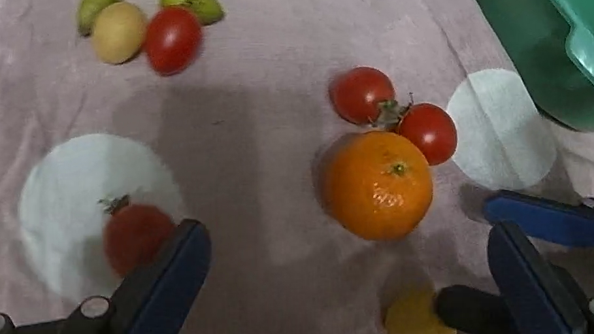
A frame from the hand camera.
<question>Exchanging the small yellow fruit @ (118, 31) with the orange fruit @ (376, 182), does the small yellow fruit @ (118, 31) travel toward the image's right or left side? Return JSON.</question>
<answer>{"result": "right"}</answer>
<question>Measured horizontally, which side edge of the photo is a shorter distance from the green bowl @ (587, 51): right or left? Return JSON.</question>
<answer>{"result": "right"}</answer>
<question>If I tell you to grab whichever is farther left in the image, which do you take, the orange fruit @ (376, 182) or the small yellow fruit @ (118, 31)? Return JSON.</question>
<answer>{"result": "the small yellow fruit"}</answer>
